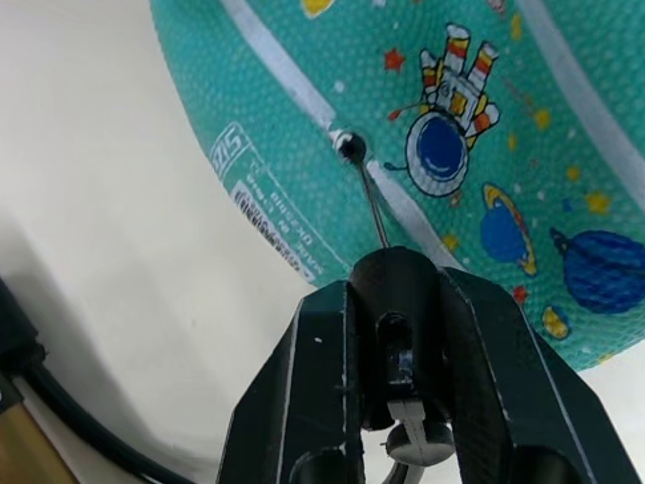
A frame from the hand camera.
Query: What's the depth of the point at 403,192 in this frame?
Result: 0.117 meters
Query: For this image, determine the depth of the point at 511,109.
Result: 0.106 meters
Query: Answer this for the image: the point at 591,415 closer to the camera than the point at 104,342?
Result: Yes
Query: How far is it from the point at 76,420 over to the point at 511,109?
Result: 0.156 meters
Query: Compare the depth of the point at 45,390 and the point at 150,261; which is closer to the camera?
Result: The point at 45,390
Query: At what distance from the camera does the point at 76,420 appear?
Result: 0.166 meters
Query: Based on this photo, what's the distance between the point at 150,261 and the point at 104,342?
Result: 0.032 meters
